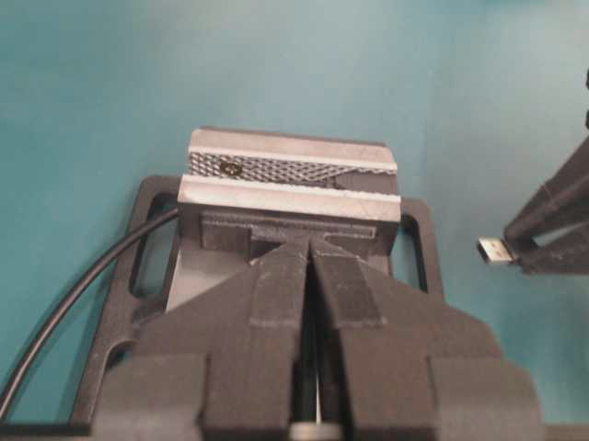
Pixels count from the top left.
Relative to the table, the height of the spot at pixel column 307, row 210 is 0.055 m.
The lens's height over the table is 0.251 m.
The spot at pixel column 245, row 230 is 0.045 m above the table.
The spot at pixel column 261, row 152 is 0.055 m above the table.
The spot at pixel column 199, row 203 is 0.055 m above the table.
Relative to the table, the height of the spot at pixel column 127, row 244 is 0.021 m.
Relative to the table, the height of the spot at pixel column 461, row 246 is 0.000 m.
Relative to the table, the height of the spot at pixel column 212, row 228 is 0.045 m.
